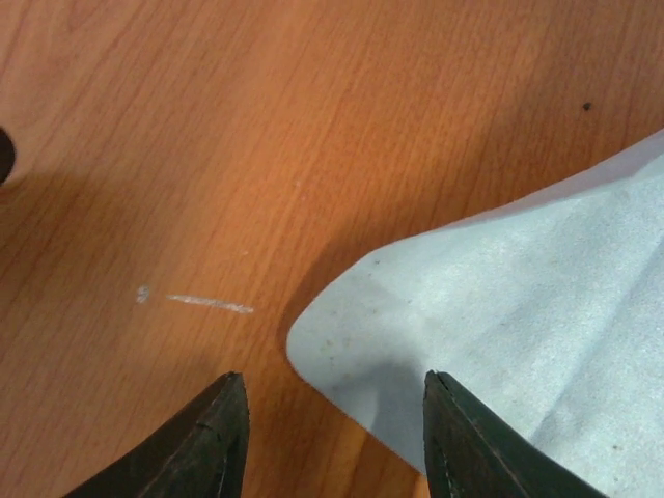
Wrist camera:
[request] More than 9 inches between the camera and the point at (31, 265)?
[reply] no
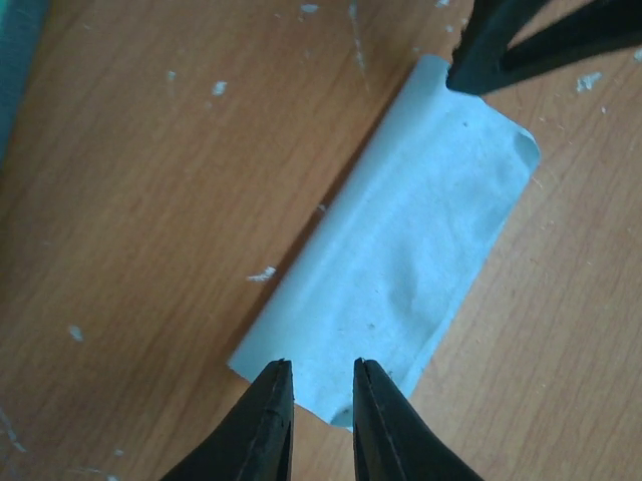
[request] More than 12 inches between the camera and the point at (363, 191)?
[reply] no
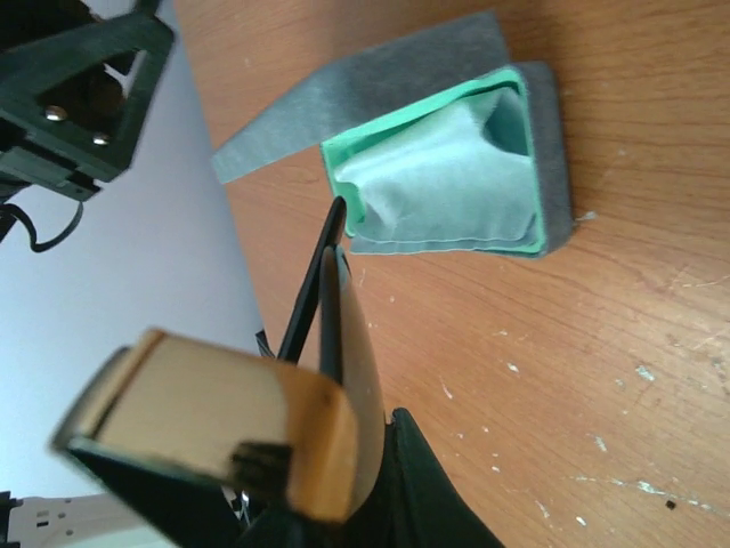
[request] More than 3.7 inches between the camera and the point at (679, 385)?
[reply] yes
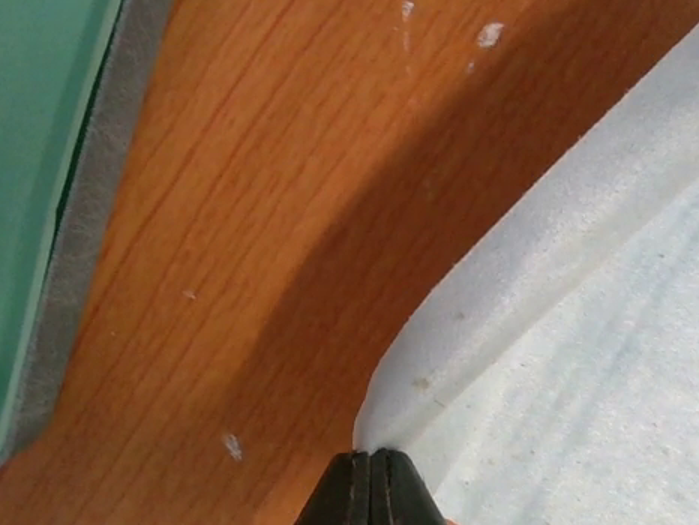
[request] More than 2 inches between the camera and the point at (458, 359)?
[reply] yes
